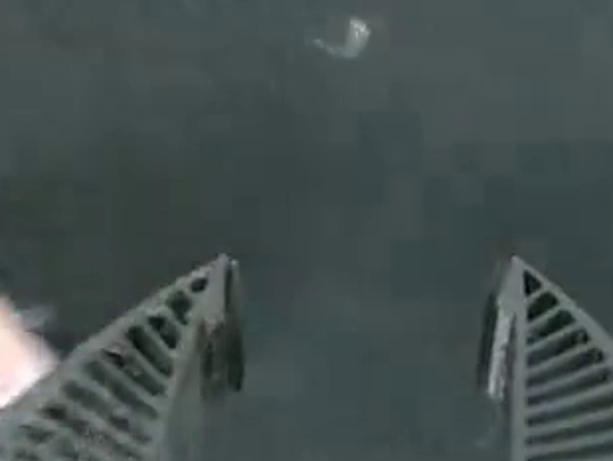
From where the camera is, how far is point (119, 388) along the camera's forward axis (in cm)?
10.9

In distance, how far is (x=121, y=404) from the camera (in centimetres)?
10.2

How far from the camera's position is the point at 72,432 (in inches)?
3.82

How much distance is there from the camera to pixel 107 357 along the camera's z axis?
0.367 feet

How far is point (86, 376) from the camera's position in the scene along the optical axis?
4.09 inches

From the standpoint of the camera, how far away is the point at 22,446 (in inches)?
3.75

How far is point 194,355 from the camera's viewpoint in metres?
0.115
